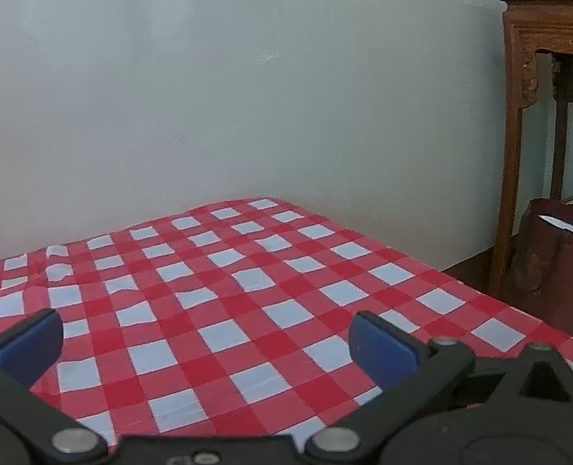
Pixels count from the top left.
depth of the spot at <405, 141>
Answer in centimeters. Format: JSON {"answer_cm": 75.5}
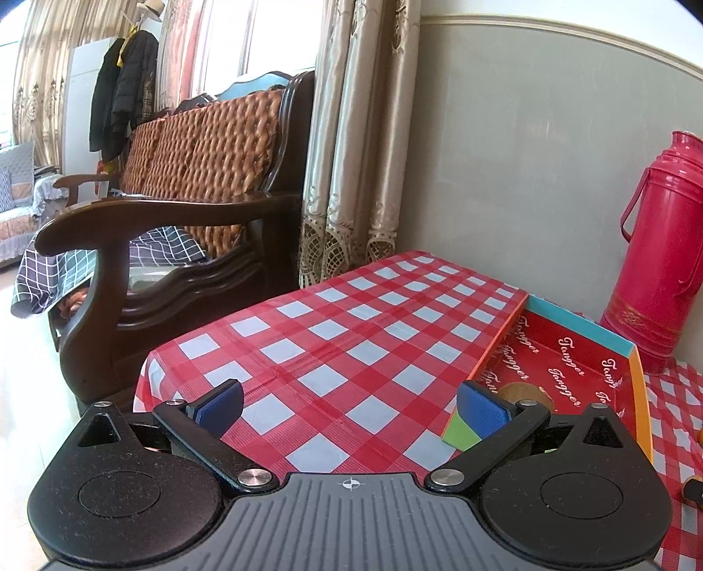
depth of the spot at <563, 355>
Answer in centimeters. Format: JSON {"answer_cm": 34.7}
